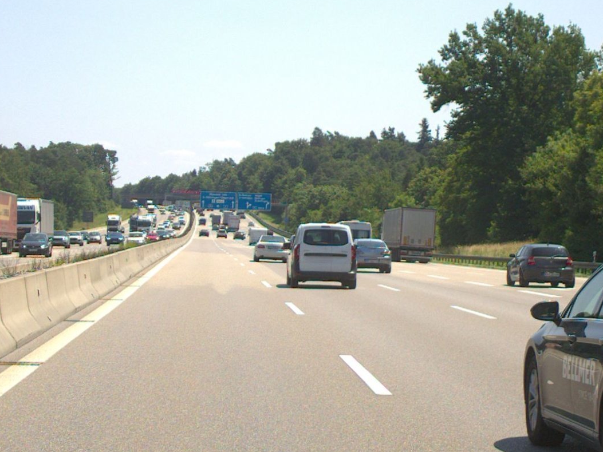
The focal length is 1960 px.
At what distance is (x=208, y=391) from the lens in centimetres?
1871

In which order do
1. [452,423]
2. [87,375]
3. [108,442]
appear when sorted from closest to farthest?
1. [108,442]
2. [452,423]
3. [87,375]

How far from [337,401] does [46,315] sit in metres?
10.1

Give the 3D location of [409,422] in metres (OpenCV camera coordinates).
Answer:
(0.87, 1.57, 15.82)

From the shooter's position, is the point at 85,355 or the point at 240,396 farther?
the point at 85,355

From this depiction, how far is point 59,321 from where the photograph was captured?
92.5 ft

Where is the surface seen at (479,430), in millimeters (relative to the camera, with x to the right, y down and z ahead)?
(1398, 1596, 15418)

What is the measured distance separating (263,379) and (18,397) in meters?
3.25

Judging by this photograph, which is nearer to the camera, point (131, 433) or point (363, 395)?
point (131, 433)

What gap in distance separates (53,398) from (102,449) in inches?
158

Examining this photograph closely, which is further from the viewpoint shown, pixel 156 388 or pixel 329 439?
pixel 156 388

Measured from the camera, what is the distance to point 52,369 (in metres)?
20.9

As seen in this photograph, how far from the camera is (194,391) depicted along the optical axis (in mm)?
18692

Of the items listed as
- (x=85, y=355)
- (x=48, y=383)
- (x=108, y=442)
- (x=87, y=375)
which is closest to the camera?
(x=108, y=442)

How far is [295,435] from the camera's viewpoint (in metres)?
14.8

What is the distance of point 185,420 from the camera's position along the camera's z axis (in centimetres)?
1584

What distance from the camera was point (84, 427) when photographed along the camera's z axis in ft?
49.9

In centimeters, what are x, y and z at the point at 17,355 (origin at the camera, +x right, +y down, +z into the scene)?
(-322, 146, 2220)

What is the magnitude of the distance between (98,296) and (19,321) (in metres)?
13.1

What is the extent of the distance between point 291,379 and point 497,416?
376cm

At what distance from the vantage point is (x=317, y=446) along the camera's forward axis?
14032mm

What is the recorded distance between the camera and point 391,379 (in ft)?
67.3

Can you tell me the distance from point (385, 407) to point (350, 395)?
3.82 feet
